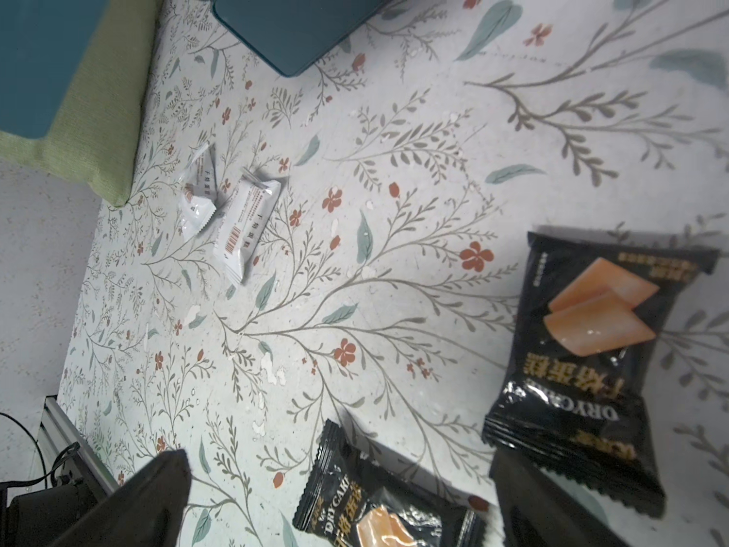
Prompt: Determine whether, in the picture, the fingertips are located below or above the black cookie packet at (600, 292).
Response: Below

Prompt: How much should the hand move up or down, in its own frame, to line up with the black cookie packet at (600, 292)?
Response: 35 millimetres up

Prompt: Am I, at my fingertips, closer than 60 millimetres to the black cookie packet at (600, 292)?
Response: No

